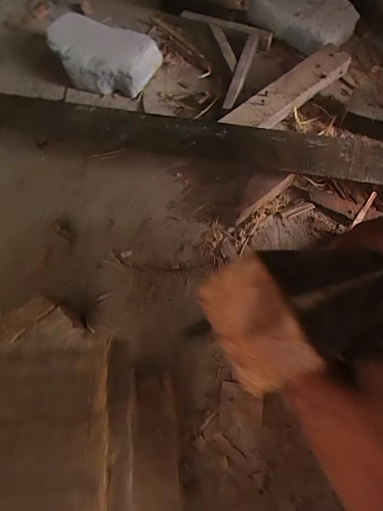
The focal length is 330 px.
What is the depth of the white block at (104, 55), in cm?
65.3
